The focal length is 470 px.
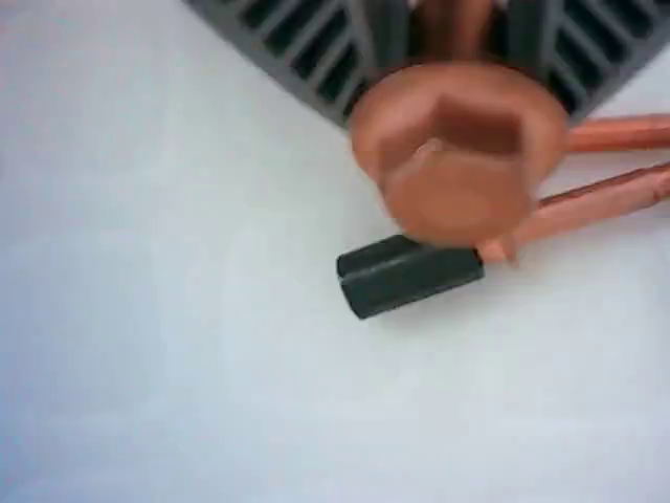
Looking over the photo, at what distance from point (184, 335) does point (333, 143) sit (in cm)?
14.1

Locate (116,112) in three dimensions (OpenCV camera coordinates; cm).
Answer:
(-12.3, -7.9, 26.8)

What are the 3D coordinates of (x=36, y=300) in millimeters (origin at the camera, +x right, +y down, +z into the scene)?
(-165, 27, 263)

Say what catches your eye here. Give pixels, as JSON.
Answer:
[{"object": "held bolt", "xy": [455, 157]}]

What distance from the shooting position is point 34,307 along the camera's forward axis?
263 millimetres

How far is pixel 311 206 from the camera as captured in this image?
27.9cm

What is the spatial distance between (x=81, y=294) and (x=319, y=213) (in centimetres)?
14.1

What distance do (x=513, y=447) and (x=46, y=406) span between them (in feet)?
0.879

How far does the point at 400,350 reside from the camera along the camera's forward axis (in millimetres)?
282

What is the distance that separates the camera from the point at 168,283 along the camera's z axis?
27.0 cm

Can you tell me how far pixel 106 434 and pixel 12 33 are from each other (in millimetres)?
230

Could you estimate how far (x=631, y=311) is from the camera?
0.970 feet

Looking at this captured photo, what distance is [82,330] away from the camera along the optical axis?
0.869 feet

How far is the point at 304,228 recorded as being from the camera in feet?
0.914

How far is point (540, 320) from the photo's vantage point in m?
0.290
